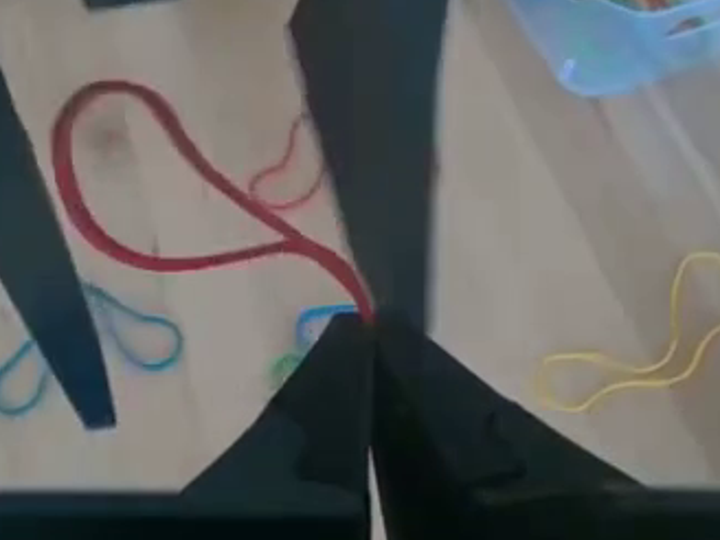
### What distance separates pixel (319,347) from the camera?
Around 9.3 cm

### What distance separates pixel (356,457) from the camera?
Around 6.5 cm

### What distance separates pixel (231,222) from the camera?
Around 40.8 cm

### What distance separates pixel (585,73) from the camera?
Around 45.4 cm

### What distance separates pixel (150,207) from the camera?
Around 40.7 cm

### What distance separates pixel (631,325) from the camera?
Around 40.5 cm

